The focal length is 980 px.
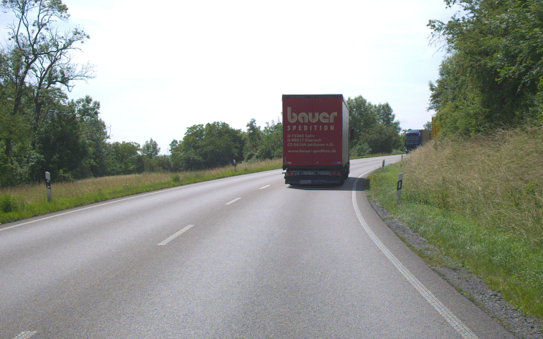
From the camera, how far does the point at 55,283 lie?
11.3 meters

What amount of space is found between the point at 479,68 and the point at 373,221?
1540 centimetres

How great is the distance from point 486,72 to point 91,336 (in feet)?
97.8

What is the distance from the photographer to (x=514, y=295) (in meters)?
10.4

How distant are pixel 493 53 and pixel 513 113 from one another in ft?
12.8

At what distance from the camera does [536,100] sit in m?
32.5

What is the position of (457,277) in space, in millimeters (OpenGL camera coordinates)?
(2344, -1359, -12324)

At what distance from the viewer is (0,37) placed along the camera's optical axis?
259 feet

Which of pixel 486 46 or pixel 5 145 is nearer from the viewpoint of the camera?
pixel 486 46

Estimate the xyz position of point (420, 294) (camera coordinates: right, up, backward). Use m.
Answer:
(1.62, -1.35, -10.62)

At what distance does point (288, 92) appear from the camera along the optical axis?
40.4m

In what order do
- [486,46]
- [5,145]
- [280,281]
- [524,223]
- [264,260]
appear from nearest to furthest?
[280,281] < [264,260] < [524,223] < [486,46] < [5,145]

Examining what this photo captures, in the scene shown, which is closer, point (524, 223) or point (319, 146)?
point (524, 223)

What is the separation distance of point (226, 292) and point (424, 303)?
2.15 meters

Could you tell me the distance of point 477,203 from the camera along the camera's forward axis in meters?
23.2

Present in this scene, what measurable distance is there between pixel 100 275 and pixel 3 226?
9.11 meters

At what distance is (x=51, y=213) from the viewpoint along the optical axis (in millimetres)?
24609

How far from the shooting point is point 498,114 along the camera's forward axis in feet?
132

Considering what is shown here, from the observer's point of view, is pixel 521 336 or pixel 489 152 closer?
pixel 521 336

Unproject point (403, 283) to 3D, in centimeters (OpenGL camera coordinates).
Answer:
(155, -134, -1150)

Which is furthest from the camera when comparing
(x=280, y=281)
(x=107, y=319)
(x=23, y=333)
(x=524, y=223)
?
(x=524, y=223)

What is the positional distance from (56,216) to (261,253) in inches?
399

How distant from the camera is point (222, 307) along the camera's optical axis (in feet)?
31.9
